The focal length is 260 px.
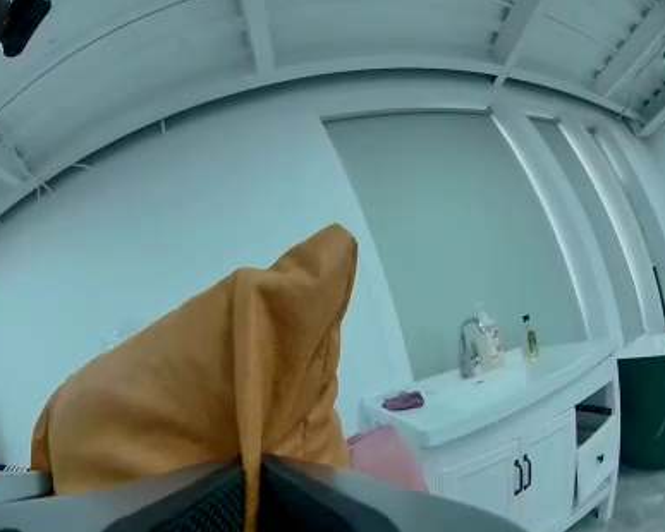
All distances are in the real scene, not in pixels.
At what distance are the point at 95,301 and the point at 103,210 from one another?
61.0cm

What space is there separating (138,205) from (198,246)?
0.528 meters

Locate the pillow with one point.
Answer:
[200,368]

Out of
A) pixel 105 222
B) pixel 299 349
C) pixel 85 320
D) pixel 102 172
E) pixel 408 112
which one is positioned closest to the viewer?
pixel 299 349

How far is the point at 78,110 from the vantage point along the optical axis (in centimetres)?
113.6

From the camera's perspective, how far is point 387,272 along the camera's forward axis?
143.0 centimetres

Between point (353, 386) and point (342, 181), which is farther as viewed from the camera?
point (342, 181)

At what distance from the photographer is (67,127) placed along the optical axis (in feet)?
3.836

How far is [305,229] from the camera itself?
51.81 inches

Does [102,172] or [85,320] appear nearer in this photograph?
[85,320]

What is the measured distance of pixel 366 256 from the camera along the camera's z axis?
1.302 metres

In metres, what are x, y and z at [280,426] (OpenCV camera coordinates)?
(-0.020, 0.071, 0.099)

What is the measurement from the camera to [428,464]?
0.581 m

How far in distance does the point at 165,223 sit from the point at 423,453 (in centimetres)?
152.4

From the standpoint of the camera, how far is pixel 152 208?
4.176ft

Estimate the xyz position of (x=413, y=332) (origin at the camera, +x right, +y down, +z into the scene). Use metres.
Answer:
(0.423, 0.323, 1.335)

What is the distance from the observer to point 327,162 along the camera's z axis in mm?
1481

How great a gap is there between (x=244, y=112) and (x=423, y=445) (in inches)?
76.19
